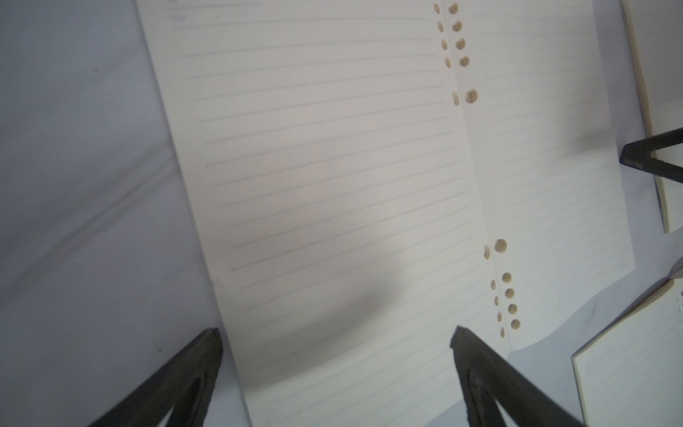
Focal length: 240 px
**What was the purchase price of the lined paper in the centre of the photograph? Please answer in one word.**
Unknown

**How far into the scene is the surface at <582, 240>, counting from the camera?**
170 millimeters.

**Distance of the surface at <112, 389> from the lens?**
85 millimeters.

**Is the surface at <492, 68> set back farther from the camera than the notebook at <333, 166>?**
Yep.

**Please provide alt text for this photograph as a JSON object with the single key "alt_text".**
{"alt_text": "Lined pages with punched holes lying on a pale surface, with dark gripper fingers at the bottom edge and more paper at the right."}

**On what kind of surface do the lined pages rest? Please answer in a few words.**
On a pale, smooth surface

